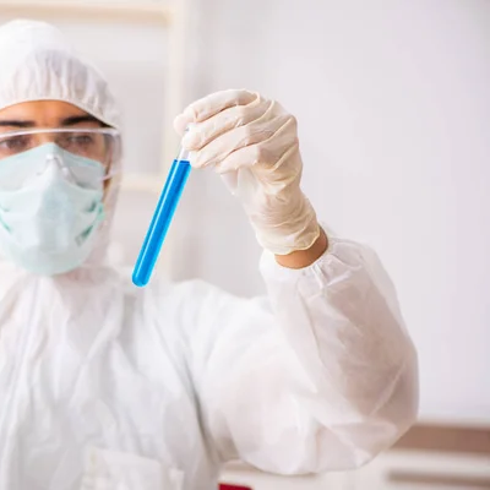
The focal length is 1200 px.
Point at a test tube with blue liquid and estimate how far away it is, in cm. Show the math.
Pixel: (162, 218)
Endpoints: (137, 286), (188, 128)
Size in pixels = √((188 - 137)² + (286 - 128)²) = 166 px
Real size ≈ 13.5 cm
Depth = focal length × real size / size in pixels = 1200 × 13.5 / 166 = 97.6 cm
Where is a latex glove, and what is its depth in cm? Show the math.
Pixel: (254, 163)
Endpoints: (211, 94), (308, 248)
Size in pixels = √((308 - 211)² + (248 - 94)²) = 182 px
Real size ≈ 15.1 cm
Depth = focal length × real size / size in pixels = 1200 × 15.1 / 182 = 99.6 cm
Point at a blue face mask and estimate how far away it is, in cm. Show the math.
Pixel: (43, 210)
Endpoints: (17, 154), (70, 270)
Size in pixels = √((70 - 17)² + (270 - 154)²) = 128 px
Real size ≈ 12.7 cm
Depth = focal length × real size / size in pixels = 1200 × 12.7 / 128 = 119.1 cm
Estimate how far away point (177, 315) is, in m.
1.250
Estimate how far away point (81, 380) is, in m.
1.181
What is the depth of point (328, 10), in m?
1.717
